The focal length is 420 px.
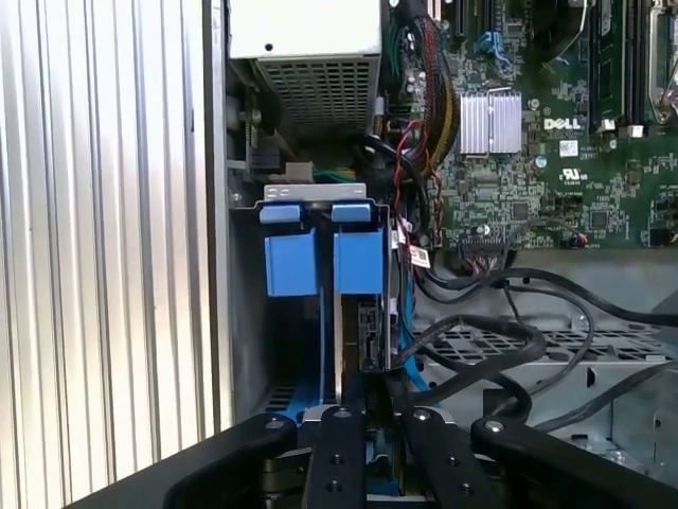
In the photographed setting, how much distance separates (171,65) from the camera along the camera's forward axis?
33.5 centimetres

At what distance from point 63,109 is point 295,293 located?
11.42 inches

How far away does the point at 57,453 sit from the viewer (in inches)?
13.54

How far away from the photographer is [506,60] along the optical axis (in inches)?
12.02

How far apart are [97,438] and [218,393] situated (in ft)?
0.78

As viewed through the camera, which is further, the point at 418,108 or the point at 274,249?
the point at 418,108

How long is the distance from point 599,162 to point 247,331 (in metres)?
0.28

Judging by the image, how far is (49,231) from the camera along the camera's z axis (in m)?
0.34

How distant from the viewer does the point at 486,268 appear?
0.31 m

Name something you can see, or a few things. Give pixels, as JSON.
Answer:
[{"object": "black plug", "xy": [373, 388]}]

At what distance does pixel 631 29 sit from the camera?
11.36 inches

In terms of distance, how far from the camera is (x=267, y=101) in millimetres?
207

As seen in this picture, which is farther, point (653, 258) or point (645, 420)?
point (653, 258)

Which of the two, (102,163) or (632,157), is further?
(102,163)

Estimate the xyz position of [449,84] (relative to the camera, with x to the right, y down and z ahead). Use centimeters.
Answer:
(6.5, -10.2, 24.2)

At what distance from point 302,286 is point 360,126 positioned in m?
0.14

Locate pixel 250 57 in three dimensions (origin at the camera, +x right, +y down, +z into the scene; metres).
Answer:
(-0.036, -0.083, 0.170)

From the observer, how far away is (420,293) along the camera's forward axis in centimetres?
32.9
